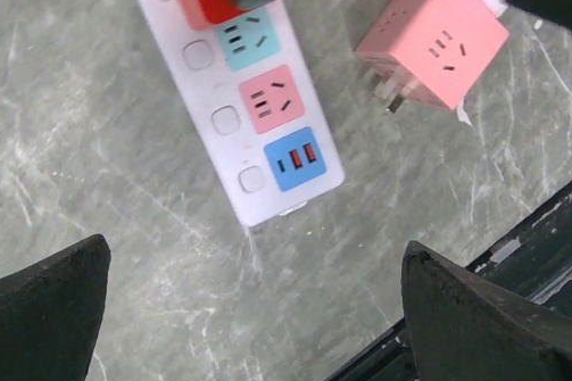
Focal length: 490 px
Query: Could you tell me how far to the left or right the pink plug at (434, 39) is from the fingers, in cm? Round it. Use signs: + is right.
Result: 10
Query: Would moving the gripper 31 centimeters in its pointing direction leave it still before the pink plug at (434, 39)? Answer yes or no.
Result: no
